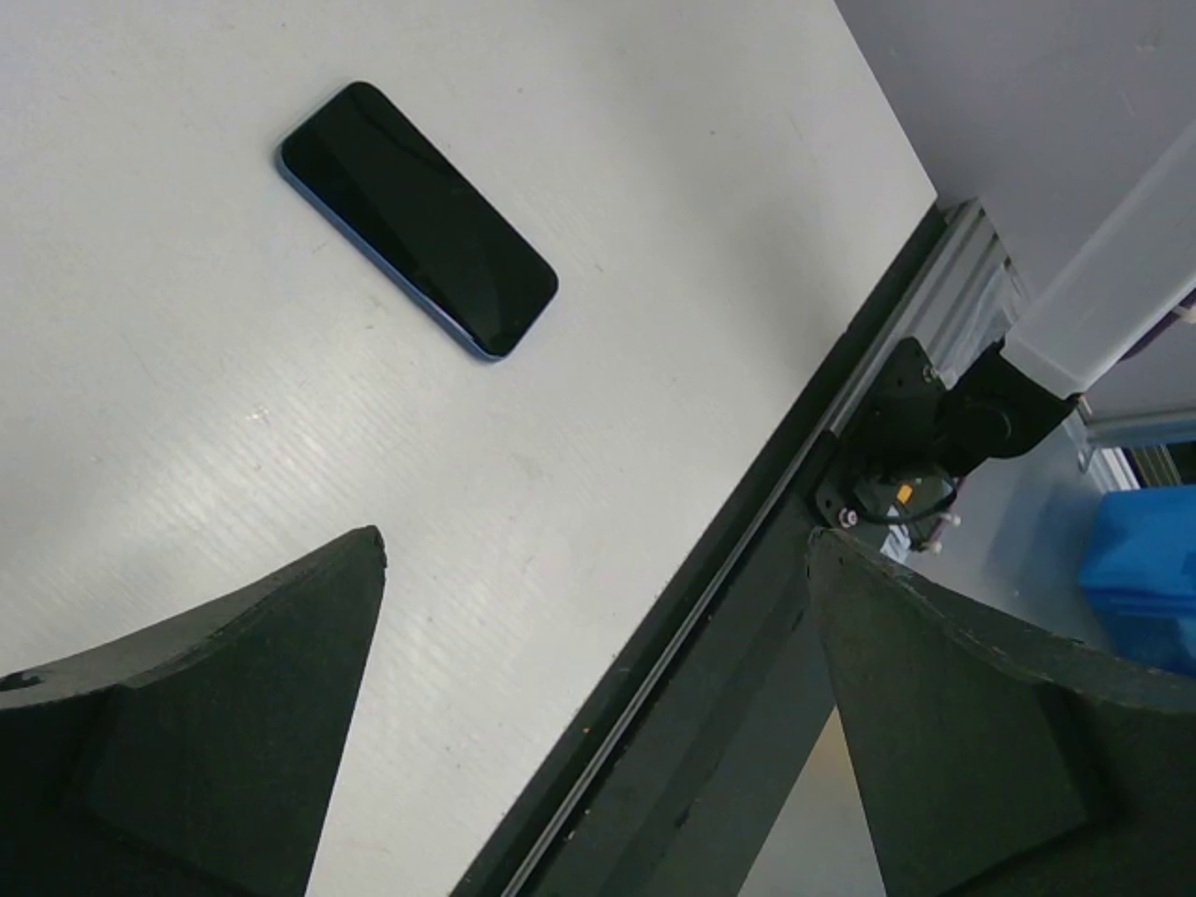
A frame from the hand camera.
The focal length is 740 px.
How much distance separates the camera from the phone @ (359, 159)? 35.7 cm.
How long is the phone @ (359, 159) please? 14.4 cm.
